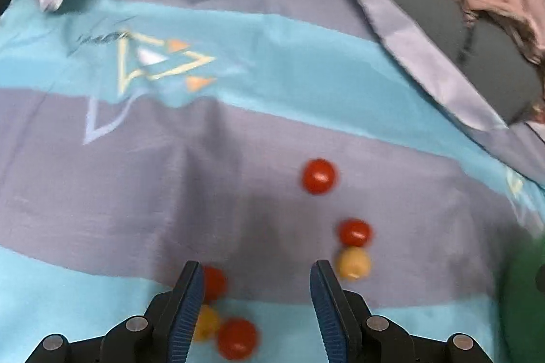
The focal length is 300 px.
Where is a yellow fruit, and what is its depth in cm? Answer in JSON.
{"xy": [353, 263], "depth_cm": 21.1}
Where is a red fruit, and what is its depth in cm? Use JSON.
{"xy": [213, 283], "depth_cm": 18.5}
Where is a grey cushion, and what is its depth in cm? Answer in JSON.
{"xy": [489, 54], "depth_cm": 40.8}
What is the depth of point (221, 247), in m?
0.214
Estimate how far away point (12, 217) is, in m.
0.174
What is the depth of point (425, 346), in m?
0.066
